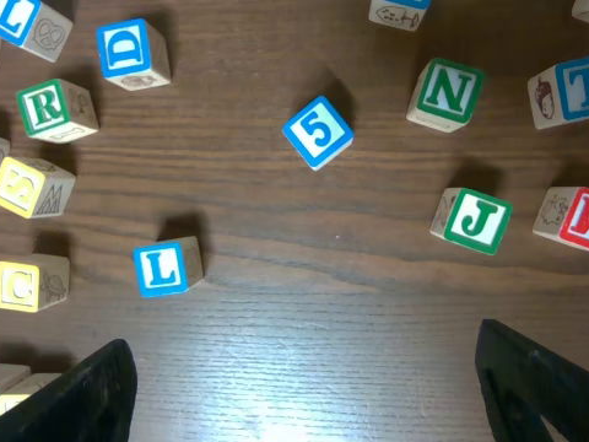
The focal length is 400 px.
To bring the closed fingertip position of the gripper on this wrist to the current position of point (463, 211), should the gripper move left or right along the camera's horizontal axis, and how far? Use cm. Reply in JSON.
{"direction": "right", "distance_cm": 9.2}

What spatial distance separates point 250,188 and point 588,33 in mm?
221

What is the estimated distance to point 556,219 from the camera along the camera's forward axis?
21.9cm

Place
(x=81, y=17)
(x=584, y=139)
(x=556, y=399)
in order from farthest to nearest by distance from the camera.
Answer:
1. (x=81, y=17)
2. (x=584, y=139)
3. (x=556, y=399)

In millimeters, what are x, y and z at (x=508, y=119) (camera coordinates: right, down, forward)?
(129, -61, 239)

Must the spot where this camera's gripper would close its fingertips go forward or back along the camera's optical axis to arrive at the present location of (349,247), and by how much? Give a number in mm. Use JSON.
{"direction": "forward", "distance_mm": 160}

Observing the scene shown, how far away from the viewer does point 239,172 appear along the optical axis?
0.846 ft

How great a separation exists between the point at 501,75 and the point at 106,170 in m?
0.26

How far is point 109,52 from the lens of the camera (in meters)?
0.23

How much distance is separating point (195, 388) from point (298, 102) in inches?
8.02

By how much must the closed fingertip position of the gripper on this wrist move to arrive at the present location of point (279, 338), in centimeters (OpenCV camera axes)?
(-1.0, 4.3, 16.9)

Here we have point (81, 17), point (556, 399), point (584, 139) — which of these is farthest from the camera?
point (81, 17)

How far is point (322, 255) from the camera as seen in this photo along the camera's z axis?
25.7 cm

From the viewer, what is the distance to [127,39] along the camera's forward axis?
0.746 ft

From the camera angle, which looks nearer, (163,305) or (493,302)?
(493,302)

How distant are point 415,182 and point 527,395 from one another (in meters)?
0.18

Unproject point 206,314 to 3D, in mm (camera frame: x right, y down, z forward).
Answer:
(-59, 63, 268)

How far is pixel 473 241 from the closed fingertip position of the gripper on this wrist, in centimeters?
15.8

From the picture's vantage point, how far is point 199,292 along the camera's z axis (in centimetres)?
26.7

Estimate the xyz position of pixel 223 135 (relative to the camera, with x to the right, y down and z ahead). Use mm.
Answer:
(-46, -55, 257)

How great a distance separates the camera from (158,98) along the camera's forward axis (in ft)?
0.85

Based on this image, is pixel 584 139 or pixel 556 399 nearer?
pixel 556 399

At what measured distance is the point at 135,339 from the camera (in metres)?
0.27

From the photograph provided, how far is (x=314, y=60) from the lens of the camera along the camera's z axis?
0.25m

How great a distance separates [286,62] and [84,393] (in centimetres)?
22.3

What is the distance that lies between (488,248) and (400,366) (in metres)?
0.10

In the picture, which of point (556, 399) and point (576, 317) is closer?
point (556, 399)
